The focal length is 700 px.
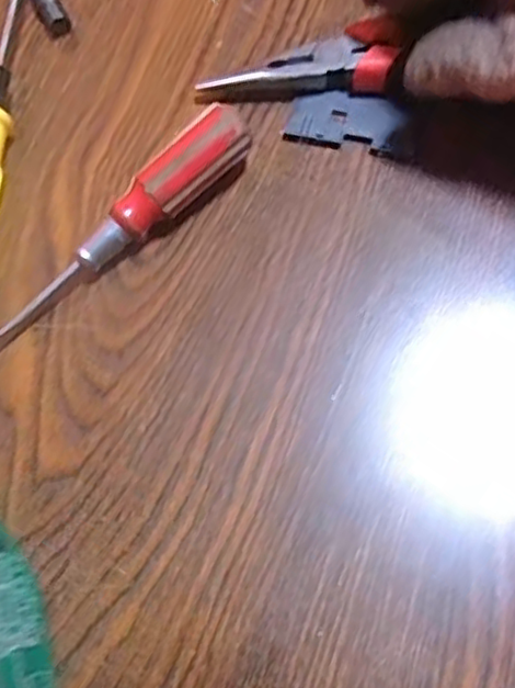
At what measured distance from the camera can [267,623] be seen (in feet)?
0.767

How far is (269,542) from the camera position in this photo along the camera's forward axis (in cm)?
24.4

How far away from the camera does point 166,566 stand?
0.245 metres

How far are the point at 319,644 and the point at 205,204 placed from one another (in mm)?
179

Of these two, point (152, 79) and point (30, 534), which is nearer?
point (30, 534)

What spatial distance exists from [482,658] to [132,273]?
0.642 feet

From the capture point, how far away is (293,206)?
0.294 metres

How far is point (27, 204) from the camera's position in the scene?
0.305 meters

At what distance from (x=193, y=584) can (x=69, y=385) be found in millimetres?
91

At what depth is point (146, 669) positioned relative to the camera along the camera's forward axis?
0.762 feet

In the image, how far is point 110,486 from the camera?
0.844 ft

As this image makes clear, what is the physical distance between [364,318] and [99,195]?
0.125 m

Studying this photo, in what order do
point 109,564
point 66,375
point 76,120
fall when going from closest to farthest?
point 109,564
point 66,375
point 76,120

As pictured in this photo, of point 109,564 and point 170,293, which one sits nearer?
point 109,564

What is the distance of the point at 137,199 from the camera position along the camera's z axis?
276mm

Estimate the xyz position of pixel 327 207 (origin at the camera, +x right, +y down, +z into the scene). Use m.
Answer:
(0.029, -0.056, 0.292)

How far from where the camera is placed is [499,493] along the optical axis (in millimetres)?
243

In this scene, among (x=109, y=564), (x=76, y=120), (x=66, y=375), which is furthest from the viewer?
(x=76, y=120)

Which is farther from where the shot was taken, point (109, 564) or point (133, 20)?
point (133, 20)

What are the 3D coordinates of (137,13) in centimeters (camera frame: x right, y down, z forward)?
(-5.5, -15.2, 33.8)

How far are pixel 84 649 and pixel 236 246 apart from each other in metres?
0.162

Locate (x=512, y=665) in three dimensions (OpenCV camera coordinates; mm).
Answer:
(85, 108, 221)
